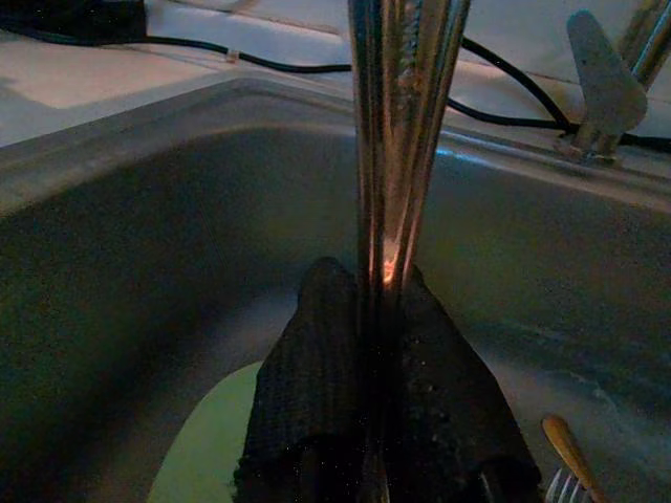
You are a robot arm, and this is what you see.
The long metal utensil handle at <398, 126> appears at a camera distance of 68mm.
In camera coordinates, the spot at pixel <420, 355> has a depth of 65mm.
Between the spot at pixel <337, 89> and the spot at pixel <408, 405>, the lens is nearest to the spot at pixel <408, 405>.
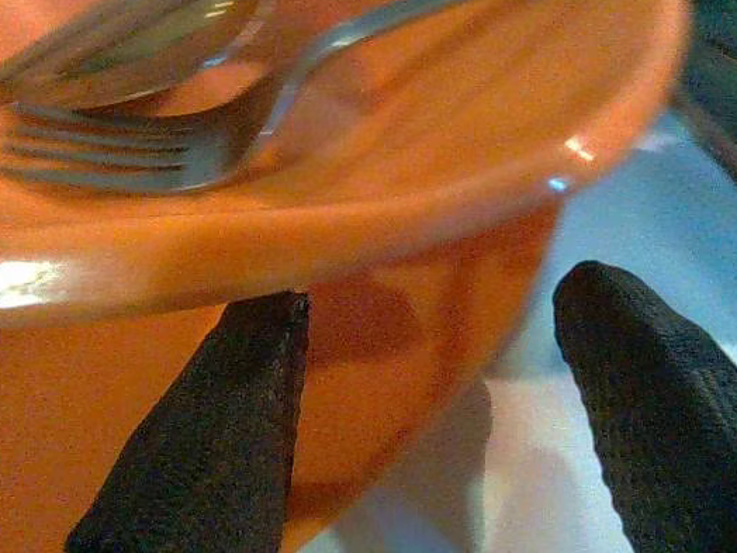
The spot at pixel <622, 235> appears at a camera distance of 141mm.
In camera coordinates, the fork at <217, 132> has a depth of 121mm.
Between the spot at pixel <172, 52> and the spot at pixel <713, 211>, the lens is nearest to the spot at pixel <172, 52>.
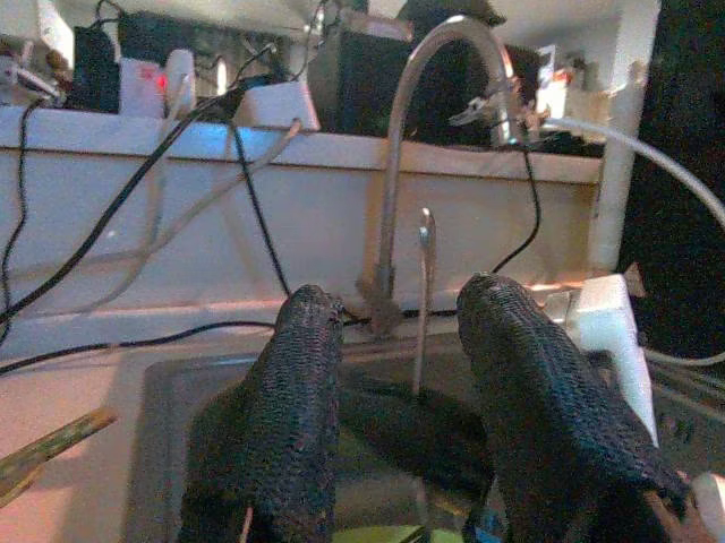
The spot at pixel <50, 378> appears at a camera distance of 407mm.
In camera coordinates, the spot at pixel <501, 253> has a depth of 657mm.
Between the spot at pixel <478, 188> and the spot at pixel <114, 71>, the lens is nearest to the spot at pixel <114, 71>.
